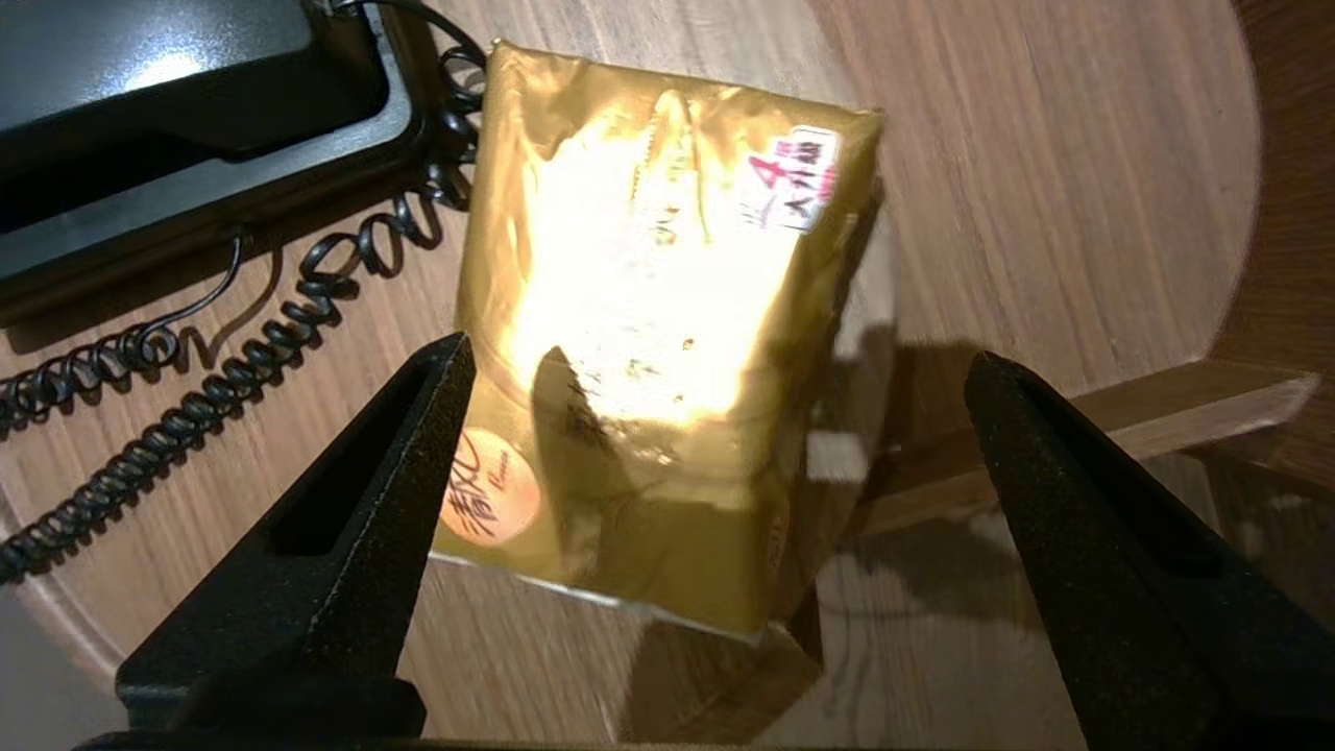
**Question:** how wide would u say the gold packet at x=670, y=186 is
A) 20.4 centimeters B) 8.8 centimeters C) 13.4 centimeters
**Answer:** B

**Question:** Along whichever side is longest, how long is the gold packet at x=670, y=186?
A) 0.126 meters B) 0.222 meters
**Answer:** A

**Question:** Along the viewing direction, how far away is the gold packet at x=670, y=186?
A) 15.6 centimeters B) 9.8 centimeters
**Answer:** A

